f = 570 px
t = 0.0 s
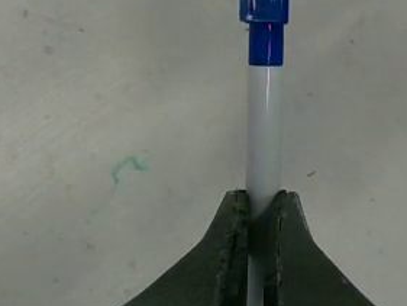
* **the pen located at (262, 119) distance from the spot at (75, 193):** 136 mm
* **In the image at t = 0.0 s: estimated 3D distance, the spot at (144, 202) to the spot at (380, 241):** 130 mm
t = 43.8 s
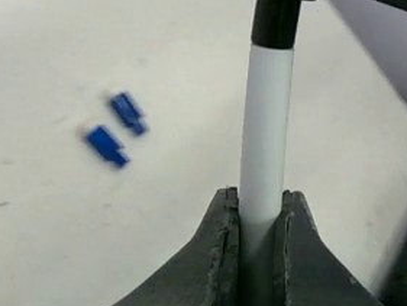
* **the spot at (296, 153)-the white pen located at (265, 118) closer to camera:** the white pen located at (265, 118)
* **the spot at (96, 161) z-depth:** 411 mm
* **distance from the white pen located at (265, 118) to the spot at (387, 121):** 581 mm
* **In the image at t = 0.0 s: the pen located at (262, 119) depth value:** 140 mm
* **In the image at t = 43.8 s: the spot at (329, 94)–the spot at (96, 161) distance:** 295 mm
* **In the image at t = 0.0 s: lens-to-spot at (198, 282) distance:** 90 mm
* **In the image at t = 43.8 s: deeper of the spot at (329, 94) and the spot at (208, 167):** the spot at (329, 94)
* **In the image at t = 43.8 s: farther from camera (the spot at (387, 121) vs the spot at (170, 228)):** the spot at (387, 121)
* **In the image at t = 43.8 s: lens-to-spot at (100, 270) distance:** 383 mm
